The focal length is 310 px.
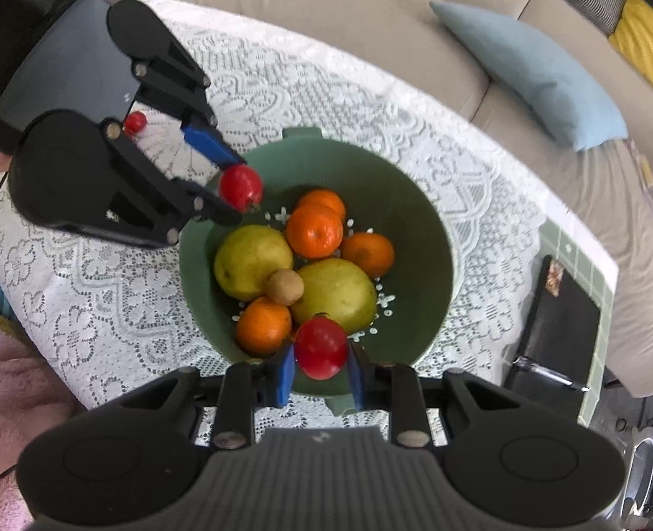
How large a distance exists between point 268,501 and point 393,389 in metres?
0.056

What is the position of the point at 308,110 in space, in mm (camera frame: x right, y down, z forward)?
(-22, -195, 361)

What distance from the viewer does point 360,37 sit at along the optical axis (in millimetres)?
463

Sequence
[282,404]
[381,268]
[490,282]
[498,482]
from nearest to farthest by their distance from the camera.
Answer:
[498,482] → [282,404] → [381,268] → [490,282]

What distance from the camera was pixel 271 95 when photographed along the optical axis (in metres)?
0.362

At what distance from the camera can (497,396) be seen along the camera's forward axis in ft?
0.230

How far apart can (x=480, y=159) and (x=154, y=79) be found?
16.07 inches

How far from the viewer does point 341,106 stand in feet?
1.226

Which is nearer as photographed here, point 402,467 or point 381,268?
point 402,467

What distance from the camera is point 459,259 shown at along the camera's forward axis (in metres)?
0.320

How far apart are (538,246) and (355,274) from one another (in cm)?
29.5

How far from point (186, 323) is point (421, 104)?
0.420m

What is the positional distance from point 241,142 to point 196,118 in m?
0.181

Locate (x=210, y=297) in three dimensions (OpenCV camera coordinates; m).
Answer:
(-0.086, 0.023, 0.219)

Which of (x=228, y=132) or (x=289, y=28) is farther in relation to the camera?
(x=289, y=28)

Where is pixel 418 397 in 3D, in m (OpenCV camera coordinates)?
(0.025, 0.035, 0.077)

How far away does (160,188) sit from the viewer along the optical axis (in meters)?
0.126

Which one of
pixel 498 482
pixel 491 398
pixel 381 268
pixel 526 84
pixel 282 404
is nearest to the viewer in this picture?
pixel 498 482

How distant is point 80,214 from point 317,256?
17.1 cm

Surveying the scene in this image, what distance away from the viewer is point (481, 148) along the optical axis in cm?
39.8

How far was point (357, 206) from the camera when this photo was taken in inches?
11.24

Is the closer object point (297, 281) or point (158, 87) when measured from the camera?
point (158, 87)

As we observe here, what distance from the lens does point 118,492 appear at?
0.032 m
